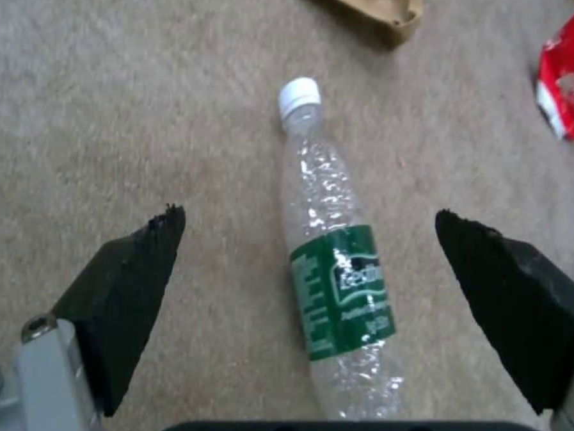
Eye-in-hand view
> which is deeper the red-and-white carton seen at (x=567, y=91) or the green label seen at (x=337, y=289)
The red-and-white carton.
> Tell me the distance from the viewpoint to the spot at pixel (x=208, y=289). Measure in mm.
Approx. 210 mm.
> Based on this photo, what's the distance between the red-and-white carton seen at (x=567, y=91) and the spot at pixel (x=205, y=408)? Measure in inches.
Approx. 25.5 in.
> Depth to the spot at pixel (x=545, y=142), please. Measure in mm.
Approx. 480 mm.
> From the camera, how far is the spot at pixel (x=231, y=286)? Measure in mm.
Approx. 217 mm.
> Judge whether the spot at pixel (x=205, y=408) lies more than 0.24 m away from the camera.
No.
